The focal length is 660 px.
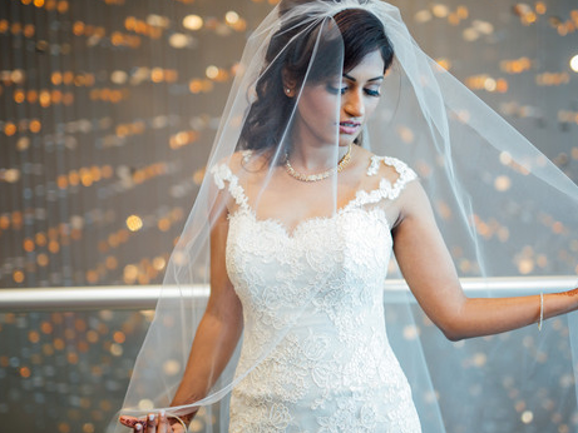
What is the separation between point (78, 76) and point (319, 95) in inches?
71.7

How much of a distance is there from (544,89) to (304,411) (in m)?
1.98

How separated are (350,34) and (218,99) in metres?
1.56

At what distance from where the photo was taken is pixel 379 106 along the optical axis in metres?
1.43

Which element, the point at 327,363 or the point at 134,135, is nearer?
the point at 327,363

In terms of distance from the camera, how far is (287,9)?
1336mm

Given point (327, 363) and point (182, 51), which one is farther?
point (182, 51)

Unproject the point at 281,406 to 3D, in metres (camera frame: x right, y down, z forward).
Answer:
(-0.01, 0.37, 1.29)

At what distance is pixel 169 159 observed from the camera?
9.08 ft

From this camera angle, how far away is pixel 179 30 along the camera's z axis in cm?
275

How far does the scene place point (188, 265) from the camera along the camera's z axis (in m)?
1.41

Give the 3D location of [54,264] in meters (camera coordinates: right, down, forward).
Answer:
(-0.99, 0.20, 2.83)

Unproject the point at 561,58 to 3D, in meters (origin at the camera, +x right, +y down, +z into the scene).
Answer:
(1.13, -0.66, 2.70)

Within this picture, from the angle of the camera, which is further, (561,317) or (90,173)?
(90,173)

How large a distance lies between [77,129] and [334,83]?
185 centimetres

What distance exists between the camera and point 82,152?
2.82 meters

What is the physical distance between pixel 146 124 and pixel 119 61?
0.92 feet

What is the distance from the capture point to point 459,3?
271 centimetres

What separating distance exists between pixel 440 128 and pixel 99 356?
4.57 ft

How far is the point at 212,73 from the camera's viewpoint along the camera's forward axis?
9.04ft

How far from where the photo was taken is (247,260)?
4.27 feet
